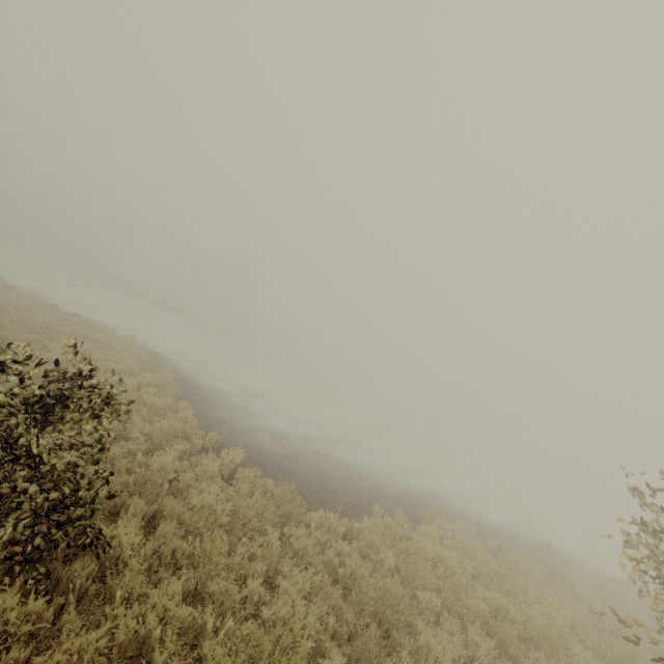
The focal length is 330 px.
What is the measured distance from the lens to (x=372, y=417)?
34281 mm

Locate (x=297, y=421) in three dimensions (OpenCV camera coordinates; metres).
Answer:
(-1.78, 4.60, 17.02)

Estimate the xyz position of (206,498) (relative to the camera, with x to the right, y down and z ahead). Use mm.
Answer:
(-2092, 2786, 5555)

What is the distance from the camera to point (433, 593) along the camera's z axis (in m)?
6.37

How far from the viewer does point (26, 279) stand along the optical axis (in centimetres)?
2350

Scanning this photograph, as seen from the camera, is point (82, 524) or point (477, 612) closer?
point (82, 524)

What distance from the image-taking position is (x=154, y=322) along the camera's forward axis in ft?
104

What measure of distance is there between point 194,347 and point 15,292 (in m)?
12.7

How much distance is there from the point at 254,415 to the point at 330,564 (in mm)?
9115

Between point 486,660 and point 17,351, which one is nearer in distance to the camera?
point 17,351

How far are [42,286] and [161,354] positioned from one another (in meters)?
12.8

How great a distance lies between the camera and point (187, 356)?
21.5 meters

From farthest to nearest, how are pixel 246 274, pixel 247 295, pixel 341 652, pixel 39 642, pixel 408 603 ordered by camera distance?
pixel 247 295, pixel 246 274, pixel 408 603, pixel 341 652, pixel 39 642

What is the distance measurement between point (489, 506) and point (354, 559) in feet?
47.4

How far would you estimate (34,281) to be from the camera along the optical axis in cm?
2427

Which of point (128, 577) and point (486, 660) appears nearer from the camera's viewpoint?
point (128, 577)

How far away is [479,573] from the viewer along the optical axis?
8398 mm

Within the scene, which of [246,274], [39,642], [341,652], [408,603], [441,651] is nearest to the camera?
[39,642]

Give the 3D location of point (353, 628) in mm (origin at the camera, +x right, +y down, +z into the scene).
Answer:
(315, 4384, 4914)

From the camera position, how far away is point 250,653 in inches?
138

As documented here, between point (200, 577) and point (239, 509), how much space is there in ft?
4.53

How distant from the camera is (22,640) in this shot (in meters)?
3.01

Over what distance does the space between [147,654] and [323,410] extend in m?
21.8
